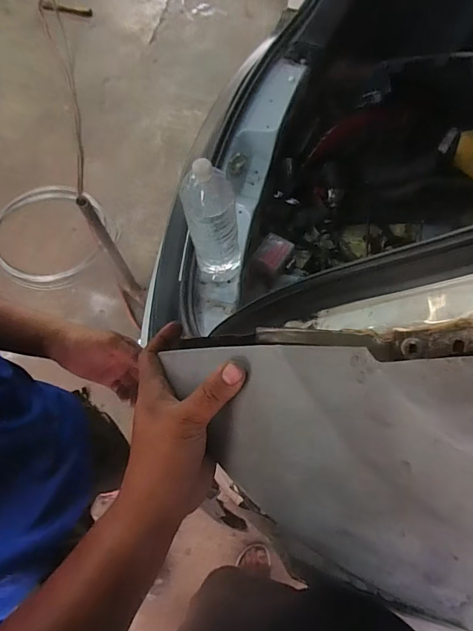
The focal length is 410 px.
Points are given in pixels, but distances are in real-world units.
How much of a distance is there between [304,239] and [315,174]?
0.604 ft

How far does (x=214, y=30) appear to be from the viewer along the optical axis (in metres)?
2.147

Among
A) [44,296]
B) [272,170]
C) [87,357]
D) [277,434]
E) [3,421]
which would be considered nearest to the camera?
[277,434]

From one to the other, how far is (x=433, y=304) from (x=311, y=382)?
133 mm

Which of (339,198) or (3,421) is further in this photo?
(339,198)

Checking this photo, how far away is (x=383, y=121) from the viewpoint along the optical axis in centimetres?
110.8

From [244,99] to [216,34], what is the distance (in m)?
1.332

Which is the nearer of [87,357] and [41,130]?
[87,357]

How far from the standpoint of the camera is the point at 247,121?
1.088 m

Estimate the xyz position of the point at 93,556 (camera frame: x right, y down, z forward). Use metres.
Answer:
(-0.111, 0.188, 0.313)

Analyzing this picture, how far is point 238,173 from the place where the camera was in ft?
3.520

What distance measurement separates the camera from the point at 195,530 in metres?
1.297

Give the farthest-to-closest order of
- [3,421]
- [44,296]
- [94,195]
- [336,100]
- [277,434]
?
[94,195]
[44,296]
[336,100]
[3,421]
[277,434]

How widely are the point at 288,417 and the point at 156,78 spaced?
2.133 metres

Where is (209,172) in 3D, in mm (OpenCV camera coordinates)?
(-40, -226, 666)

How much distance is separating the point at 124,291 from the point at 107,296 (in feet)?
0.328

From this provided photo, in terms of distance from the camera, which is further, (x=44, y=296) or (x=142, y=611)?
(x=44, y=296)

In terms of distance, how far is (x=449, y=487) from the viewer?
264 mm

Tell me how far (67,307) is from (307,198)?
971 millimetres

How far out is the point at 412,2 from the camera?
3.611 feet

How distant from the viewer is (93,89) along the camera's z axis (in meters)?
1.945

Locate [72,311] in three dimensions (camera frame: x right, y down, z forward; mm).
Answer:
(-612, -9, 1571)

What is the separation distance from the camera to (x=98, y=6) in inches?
83.16
